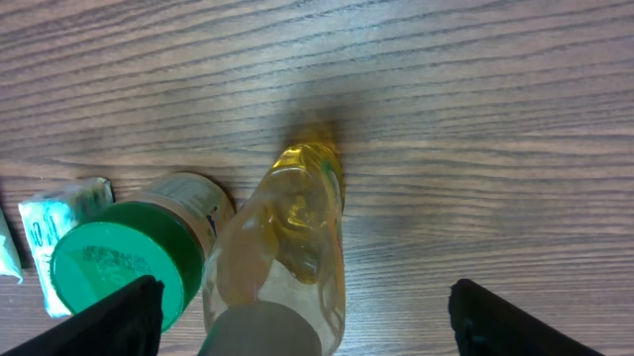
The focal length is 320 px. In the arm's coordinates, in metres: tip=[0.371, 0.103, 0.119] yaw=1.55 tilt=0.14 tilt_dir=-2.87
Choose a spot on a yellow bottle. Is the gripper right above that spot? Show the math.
Yellow bottle: pixel (287, 237)
Spot straight below the gripper: (313, 293)
Gap right in the picture ~ -0.009 m
Gap up in the picture ~ 0.013 m
Picture right, in the arm's axes = (cos(yaw), sin(yaw)) = (cos(1.55), sin(1.55)) = (0.021, 1.000)
Picture up, in the arm's axes = (-sin(yaw), cos(yaw)) = (-1.000, 0.021)
Move = gap right * picture right + gap up * picture up = -0.009 * (0.021, 1.000) + 0.013 * (-1.000, 0.021) = (-0.013, -0.009) m
Target = tip + move = (0.371, 0.103) + (-0.013, -0.009) = (0.358, 0.094) m
Length of the move = sqrt((-0.013)**2 + (-0.009)**2) = 0.016 m
Lined up (within 0.02 m)? 0.016 < 0.02, so yes
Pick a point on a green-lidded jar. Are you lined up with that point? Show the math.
Green-lidded jar: pixel (118, 267)
Spot straight below the gripper: (313, 293)
Gap right in the picture ~ -0.094 m
Gap up in the picture ~ -0.023 m, ignoring height (the point only appears above the landing spot because of the viewpoint)
Picture right, in the arm's axes = (cos(yaw), sin(yaw)) = (cos(1.55), sin(1.55)) = (0.021, 1.000)
Picture up, in the arm's axes = (-sin(yaw), cos(yaw)) = (-1.000, 0.021)
Move = gap right * picture right + gap up * picture up = -0.094 * (0.021, 1.000) + (-0.023) * (-1.000, 0.021) = (0.021, -0.094) m
Target = tip + move = (0.371, 0.103) + (0.021, -0.094) = (0.392, 0.009) m
Length of the move = sqrt(0.021**2 + (-0.094)**2) = 0.096 m
Lined up (within 0.02 m)? 0.096 >= 0.02, so no
